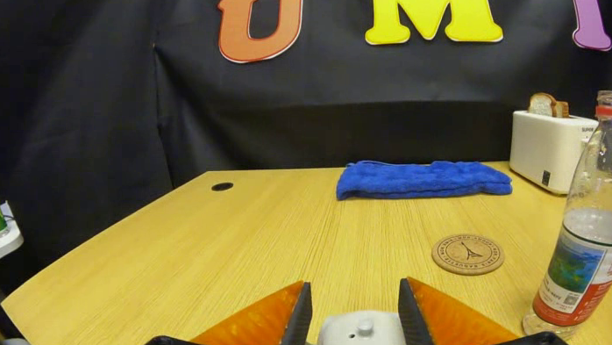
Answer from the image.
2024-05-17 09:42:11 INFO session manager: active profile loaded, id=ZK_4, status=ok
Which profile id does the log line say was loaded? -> ZK_4
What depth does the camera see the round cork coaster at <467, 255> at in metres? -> about 0.266 m
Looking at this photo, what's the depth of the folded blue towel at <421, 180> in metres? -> about 0.475 m
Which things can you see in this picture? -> A wooden table with a blue towel, a round coaster, a bottle and a toaster holding bread, plus colourful letters on a black backdrop and part of a gripper.
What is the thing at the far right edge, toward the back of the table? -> A white toaster with bread
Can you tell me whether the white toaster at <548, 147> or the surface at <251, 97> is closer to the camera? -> the white toaster at <548, 147>
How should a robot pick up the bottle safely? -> Grip it gently but firmly around the body and keep it upright so it doesn't tip or slip.
